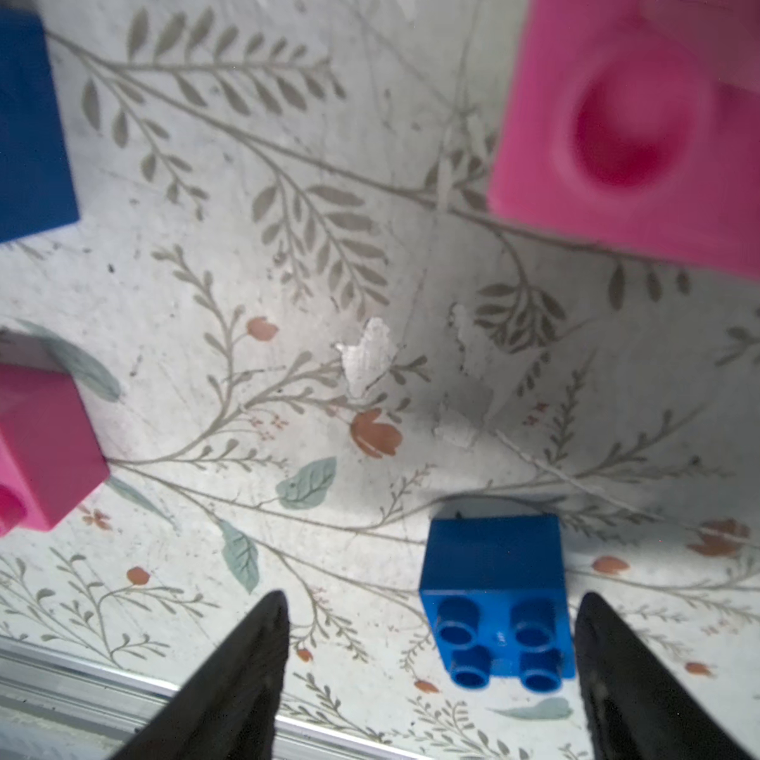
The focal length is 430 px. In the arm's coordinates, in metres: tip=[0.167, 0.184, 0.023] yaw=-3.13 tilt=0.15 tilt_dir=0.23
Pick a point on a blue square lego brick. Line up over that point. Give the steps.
Blue square lego brick: pixel (494, 600)
Going straight down, the gripper lands at: (439, 614)
Offset right in the picture ~ 0.011 m
Offset up in the picture ~ 0.006 m
Picture right, in the arm's axes = (cos(yaw), sin(yaw)) = (cos(-3.13), sin(-3.13)) = (-1.000, -0.012)
Picture up, in the arm's axes = (-sin(yaw), cos(yaw)) = (0.012, -1.000)
Move = offset right * picture right + offset up * picture up = 0.011 * (-1.000, -0.012) + 0.006 * (0.012, -1.000) = (-0.011, -0.006) m
New position = tip + move = (0.167, 0.184) + (-0.011, -0.006) = (0.156, 0.178) m
Length of the move = sqrt((-0.011)**2 + (-0.006)**2) = 0.013 m
Lined up to begin with (within 0.02 m)? 0.013 < 0.02, so yes
